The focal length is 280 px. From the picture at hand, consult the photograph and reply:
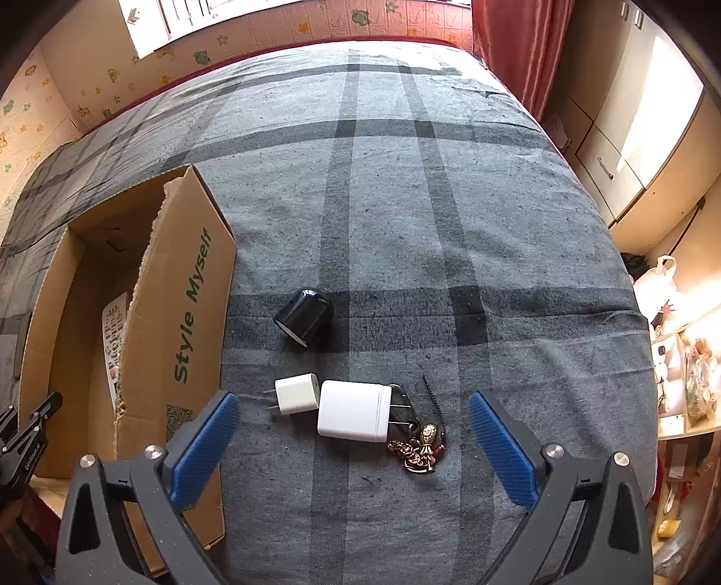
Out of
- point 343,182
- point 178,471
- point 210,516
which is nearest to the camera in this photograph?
point 178,471

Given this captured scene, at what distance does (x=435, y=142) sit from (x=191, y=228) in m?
0.325

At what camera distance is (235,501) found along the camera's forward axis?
17.5cm

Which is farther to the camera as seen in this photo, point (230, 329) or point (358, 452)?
point (230, 329)

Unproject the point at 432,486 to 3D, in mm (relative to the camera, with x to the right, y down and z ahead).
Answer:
(58, 133, 175)

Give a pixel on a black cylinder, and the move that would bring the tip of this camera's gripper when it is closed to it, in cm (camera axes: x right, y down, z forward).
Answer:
[304,317], offset (-3.9, -3.2, 7.8)

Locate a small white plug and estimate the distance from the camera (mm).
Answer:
(298, 394), 192 mm

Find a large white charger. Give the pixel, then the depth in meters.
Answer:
(354, 416), 0.184 meters

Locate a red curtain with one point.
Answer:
(514, 50)

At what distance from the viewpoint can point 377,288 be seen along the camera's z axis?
0.241 metres

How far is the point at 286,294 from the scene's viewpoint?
24.6 centimetres

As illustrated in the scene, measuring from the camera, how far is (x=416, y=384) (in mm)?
208

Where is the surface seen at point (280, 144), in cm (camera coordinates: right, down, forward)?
(-10.9, -24.5, 34.1)

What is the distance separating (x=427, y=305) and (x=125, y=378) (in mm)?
226

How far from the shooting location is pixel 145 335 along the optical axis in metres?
0.130

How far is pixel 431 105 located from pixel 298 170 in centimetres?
27.5

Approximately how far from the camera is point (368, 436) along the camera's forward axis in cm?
18.0

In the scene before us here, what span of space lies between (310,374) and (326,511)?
0.111 metres

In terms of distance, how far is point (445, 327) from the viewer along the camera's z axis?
22.3cm

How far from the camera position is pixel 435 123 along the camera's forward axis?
34.4 centimetres

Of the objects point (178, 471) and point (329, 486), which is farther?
point (329, 486)
